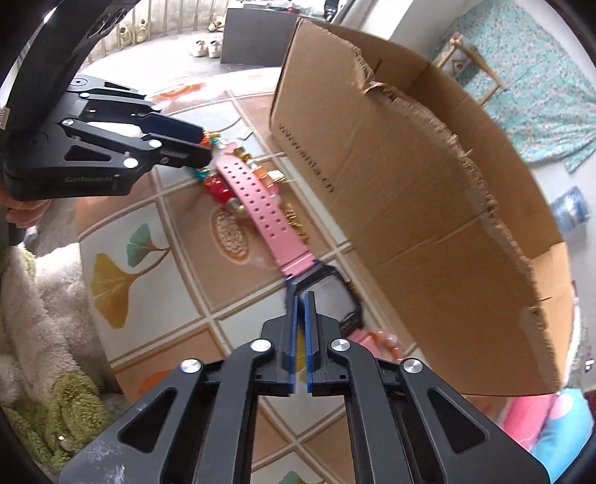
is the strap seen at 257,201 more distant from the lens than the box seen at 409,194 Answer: Yes.
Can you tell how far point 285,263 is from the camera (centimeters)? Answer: 18.0 cm.
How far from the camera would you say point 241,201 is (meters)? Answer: 0.189 m.
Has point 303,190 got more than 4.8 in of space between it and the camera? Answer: Yes.
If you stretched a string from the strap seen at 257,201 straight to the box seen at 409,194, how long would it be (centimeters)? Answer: 12.0 cm.
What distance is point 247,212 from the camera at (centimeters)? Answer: 18.9 cm.
